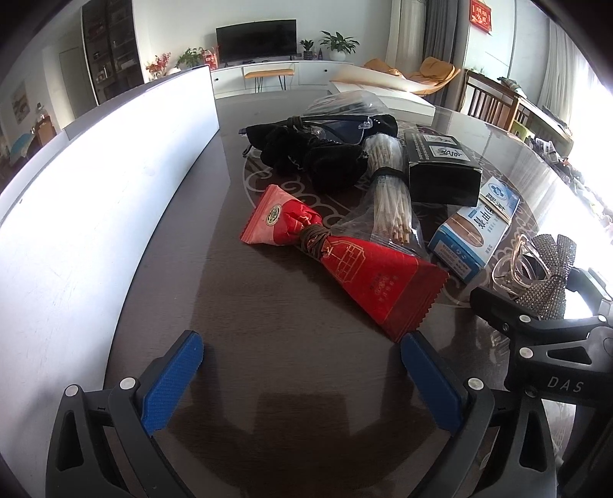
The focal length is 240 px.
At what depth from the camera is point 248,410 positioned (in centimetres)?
9.4

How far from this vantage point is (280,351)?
0.11 m

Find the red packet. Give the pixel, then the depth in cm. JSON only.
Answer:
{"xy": [345, 261], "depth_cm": 11.7}

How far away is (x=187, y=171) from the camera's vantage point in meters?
0.21

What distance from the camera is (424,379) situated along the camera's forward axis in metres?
0.08

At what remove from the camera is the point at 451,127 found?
12.91 inches

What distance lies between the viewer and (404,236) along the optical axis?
13.2 cm

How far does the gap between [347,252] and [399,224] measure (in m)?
0.04

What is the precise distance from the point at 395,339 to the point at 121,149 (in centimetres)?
19.9

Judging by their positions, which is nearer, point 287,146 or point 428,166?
point 428,166

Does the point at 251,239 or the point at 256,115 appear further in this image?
the point at 256,115

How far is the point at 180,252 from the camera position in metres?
0.15

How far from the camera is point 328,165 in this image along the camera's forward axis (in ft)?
0.50

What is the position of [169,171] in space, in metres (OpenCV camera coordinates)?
(-0.114, -0.082, 0.172)

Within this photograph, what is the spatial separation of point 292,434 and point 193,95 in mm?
288

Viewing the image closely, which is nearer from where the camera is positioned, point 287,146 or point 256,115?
point 287,146

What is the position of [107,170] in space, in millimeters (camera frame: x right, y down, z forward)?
(-115, -56, 97)

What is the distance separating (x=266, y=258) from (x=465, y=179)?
0.15 metres
